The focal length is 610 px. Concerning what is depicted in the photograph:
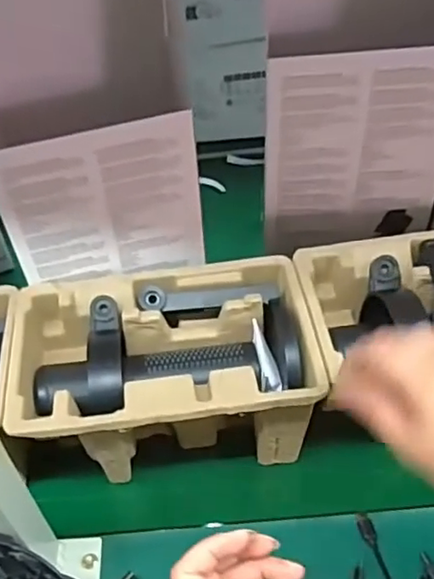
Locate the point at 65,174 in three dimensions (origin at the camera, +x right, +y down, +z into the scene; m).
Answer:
(-0.107, -0.076, 0.436)

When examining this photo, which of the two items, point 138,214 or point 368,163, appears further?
point 368,163

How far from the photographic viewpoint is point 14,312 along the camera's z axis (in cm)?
47.4

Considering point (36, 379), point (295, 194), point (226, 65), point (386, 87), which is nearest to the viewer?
point (36, 379)

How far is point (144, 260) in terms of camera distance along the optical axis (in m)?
0.51

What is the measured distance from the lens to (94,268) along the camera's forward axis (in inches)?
19.87

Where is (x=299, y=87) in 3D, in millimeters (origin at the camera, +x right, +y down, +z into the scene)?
(61, -148, 501)

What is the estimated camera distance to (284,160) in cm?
54.2

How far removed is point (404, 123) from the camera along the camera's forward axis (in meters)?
0.52

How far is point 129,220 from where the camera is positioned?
0.48 meters

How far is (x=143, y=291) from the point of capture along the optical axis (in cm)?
49.3

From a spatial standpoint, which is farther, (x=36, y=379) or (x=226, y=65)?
(x=226, y=65)

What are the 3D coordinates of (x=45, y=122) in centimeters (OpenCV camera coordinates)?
(-14.3, -13.3, 52.2)

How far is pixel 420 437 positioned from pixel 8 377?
0.918ft

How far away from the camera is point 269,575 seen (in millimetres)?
337

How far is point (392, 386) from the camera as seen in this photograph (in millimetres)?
355

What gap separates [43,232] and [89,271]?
53 millimetres

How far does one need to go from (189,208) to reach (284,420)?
181 millimetres

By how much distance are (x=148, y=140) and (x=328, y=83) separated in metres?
0.15

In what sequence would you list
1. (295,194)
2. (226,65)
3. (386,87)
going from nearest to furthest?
(386,87), (295,194), (226,65)

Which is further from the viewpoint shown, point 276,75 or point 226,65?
point 226,65

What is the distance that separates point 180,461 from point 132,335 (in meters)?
0.12

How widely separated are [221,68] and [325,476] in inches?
19.60
